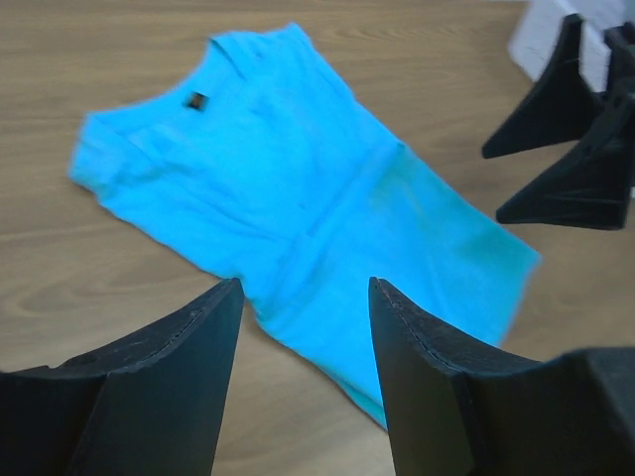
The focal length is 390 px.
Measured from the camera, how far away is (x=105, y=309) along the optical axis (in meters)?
0.285

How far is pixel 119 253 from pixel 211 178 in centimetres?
9.6

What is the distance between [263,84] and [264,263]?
0.625ft

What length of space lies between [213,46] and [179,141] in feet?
0.419

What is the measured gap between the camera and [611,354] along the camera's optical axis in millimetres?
34

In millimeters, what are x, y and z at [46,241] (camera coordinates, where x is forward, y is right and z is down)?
(290, -207, -2)

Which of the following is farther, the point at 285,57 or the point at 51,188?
the point at 285,57

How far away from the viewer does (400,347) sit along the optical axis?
96 mm

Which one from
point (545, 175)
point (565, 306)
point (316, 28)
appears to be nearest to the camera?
point (545, 175)

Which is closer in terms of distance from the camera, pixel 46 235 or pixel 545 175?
pixel 545 175

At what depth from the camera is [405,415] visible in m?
0.092

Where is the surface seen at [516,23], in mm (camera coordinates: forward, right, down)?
(598, 305, -343)

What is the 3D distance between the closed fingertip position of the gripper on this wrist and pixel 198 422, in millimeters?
64

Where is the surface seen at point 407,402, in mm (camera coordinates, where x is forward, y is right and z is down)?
(90, 20, 37)

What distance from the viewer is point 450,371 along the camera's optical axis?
62 mm

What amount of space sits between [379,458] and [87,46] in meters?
0.447

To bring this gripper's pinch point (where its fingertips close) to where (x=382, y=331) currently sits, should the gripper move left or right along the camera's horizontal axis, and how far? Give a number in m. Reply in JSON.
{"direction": "right", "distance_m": 0.025}

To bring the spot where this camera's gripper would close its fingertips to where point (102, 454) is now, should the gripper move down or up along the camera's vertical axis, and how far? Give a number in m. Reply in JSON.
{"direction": "down", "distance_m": 0.017}

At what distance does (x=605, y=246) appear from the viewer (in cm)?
47.3

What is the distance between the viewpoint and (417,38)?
0.511m

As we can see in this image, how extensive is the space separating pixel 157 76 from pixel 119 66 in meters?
0.034

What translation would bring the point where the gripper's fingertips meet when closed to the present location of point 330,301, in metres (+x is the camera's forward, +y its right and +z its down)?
(0.176, 0.015, 0.033)

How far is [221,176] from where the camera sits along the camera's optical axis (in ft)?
1.121

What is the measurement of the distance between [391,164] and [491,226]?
0.129 m

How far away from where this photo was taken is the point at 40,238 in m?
0.289

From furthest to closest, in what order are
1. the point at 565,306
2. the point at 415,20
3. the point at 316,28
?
the point at 415,20
the point at 316,28
the point at 565,306

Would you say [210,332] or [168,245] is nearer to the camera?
[210,332]
